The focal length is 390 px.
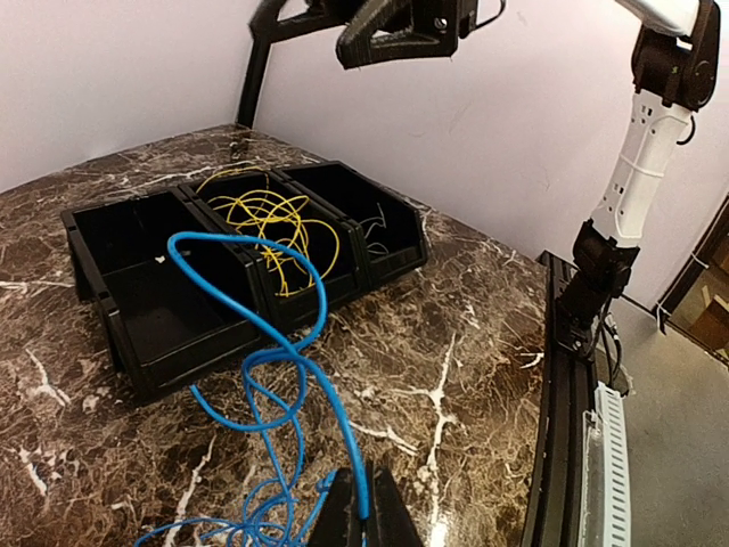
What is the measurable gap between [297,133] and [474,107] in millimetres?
394

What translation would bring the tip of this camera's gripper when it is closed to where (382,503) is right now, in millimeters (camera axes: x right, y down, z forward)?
(3, -6, -19)

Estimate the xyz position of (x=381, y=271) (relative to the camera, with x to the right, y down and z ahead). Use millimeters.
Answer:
(27, -3, 412)

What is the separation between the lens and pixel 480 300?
0.494 metres

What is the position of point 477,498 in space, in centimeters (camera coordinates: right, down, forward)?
(9.7, 17.6, 26.3)

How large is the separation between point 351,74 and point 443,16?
2.044ft

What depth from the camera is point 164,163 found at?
54.8 centimetres

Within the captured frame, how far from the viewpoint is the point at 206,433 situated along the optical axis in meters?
0.249

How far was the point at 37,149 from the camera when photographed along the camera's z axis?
0.423 metres

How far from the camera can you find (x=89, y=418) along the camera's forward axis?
0.222 meters

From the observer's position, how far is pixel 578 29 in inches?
19.97

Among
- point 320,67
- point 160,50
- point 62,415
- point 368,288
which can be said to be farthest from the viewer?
point 320,67

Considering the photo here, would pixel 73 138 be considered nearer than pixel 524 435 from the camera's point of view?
No

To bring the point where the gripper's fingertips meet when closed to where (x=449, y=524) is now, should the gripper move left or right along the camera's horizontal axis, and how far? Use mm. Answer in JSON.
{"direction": "right", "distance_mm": 66}

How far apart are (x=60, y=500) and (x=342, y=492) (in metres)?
0.224

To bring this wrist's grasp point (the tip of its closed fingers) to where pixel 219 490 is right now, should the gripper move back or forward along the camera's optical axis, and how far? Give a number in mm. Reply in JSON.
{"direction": "forward", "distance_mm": 126}

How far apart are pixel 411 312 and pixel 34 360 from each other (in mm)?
377

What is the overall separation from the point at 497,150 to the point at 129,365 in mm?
677

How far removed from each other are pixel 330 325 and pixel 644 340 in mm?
556

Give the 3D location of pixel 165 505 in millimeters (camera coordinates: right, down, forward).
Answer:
(-119, 145, 197)

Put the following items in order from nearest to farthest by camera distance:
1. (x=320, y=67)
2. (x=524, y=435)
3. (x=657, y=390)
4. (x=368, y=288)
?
(x=524, y=435) < (x=368, y=288) < (x=657, y=390) < (x=320, y=67)

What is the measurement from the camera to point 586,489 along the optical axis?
0.922 feet

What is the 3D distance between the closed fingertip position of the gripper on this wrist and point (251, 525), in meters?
0.168

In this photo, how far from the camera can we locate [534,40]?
55.1 cm

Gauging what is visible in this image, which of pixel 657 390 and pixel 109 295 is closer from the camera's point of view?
pixel 109 295

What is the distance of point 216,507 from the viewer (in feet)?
0.685

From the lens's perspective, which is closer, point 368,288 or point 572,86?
point 368,288
